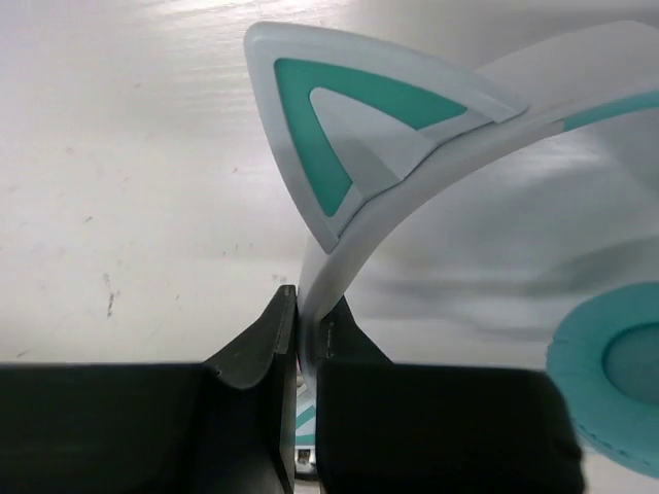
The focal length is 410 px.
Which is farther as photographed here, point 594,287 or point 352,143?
point 594,287

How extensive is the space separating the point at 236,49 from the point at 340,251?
125mm

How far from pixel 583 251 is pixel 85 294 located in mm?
311

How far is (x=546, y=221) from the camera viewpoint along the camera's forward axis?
8.12 inches

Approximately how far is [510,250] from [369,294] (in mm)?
84

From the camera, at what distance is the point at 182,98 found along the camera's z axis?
0.626ft

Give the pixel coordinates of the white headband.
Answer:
(345, 258)

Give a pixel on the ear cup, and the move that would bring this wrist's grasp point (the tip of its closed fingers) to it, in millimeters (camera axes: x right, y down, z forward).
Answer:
[618,395], offset (122, 42, 12)

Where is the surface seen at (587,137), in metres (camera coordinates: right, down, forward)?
(0.116, -0.051, 0.180)

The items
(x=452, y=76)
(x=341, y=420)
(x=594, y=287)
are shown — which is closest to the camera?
(x=341, y=420)

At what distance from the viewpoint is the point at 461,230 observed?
21.5 centimetres

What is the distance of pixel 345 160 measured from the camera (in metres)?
0.09

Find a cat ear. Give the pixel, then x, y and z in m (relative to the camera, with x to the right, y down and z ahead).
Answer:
(350, 124), at (0.004, -0.026, 0.083)

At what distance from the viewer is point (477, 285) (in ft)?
0.77

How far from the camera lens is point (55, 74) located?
0.19 metres

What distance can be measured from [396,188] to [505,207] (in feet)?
0.45

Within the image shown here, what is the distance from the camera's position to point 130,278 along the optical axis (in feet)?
0.86

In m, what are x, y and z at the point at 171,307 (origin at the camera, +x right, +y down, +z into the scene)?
(-0.107, 0.038, 0.274)

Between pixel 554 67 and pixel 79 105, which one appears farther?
pixel 79 105

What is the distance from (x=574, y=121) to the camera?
74 mm
